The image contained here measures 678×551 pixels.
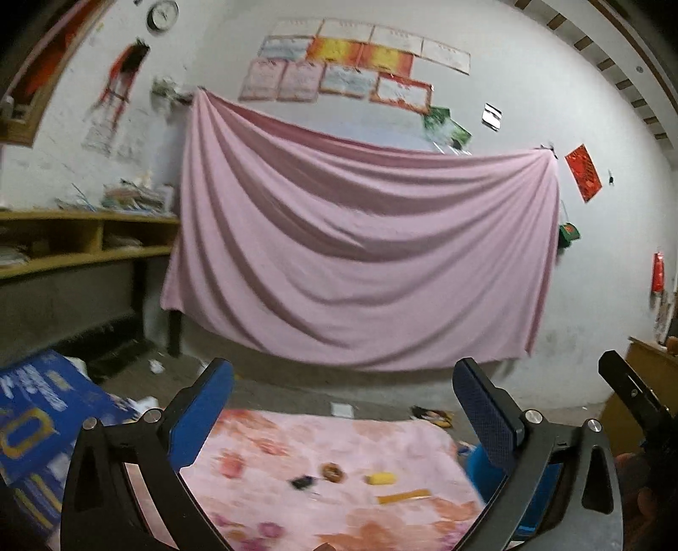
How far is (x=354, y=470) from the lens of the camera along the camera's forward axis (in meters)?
0.27

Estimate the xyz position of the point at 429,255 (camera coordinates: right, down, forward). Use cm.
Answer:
(37.3, -12.8, 104.9)

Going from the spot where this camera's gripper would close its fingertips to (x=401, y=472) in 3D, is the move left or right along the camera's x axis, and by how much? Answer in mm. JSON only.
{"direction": "right", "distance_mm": 79}

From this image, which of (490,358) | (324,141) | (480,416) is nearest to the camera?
(480,416)

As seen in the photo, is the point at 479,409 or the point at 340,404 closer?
the point at 479,409

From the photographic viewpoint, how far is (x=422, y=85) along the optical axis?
959 mm

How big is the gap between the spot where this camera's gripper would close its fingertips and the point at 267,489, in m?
0.21

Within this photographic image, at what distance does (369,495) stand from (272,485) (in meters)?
0.11

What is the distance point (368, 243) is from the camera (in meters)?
1.03

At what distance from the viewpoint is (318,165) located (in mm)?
973

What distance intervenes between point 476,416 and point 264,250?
1018 mm

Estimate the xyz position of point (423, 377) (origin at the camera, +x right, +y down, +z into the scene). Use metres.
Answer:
(0.415, 0.453, 1.192)

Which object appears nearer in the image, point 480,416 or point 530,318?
point 480,416

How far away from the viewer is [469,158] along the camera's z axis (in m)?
0.98

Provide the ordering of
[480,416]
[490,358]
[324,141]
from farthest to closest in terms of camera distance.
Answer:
[490,358]
[324,141]
[480,416]

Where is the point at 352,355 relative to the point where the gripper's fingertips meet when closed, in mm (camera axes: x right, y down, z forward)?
(52, 256, 931)

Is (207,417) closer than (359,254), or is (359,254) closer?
(207,417)

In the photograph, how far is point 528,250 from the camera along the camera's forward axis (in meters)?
1.00

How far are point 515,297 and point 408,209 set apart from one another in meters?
0.66

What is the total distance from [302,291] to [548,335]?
4.558 feet

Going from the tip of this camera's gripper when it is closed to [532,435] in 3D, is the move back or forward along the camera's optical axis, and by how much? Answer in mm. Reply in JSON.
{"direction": "back", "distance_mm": 79}

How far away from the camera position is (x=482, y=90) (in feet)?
3.10

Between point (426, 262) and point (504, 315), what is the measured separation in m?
0.47

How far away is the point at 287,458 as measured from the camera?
10.31 inches

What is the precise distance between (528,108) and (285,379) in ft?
6.68

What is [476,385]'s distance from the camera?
83 mm

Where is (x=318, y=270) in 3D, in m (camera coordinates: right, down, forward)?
(-0.087, -0.063, 1.050)
